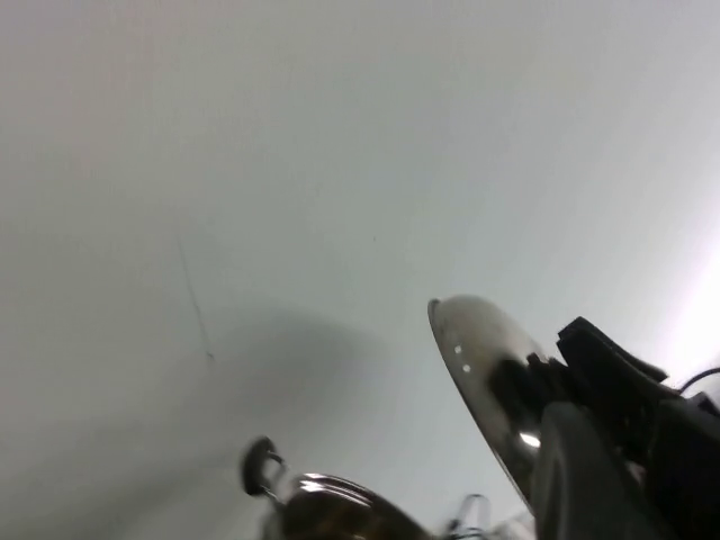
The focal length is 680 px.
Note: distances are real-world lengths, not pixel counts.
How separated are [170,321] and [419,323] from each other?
254mm

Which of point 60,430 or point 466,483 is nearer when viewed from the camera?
point 60,430

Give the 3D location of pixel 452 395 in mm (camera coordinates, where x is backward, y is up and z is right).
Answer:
(-755, -130, 108)

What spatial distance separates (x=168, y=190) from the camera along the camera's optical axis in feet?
1.354

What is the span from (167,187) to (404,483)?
50.5 cm

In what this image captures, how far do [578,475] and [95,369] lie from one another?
414 mm

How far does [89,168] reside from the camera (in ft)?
1.232

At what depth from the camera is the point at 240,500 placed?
0.608m

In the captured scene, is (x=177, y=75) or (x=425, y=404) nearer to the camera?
(x=177, y=75)

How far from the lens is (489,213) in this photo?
0.600 metres

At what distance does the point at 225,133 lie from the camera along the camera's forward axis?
416 mm

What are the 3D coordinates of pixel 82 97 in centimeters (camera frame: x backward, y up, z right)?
(-35.0, 9.3, -13.9)

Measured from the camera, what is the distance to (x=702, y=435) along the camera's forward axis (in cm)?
9.6

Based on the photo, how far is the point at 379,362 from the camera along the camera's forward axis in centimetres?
63.4

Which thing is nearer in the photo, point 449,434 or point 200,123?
point 200,123

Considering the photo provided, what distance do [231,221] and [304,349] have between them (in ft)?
0.498

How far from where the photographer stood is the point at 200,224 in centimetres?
43.8

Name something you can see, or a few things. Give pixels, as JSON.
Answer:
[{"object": "lid", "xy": [478, 360]}]
